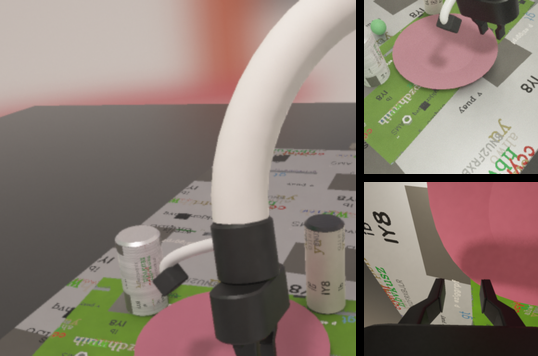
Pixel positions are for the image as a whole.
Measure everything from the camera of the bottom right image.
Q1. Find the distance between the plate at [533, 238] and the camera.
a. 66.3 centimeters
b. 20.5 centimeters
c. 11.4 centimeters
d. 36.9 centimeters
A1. c

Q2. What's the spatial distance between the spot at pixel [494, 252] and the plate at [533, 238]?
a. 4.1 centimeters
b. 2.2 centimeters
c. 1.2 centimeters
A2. a

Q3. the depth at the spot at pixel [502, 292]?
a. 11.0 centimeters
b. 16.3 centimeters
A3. b

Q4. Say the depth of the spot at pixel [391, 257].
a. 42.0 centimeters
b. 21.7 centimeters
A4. b

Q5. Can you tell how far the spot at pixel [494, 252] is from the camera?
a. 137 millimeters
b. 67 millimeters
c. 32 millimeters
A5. a

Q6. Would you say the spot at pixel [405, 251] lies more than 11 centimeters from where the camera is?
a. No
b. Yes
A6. b

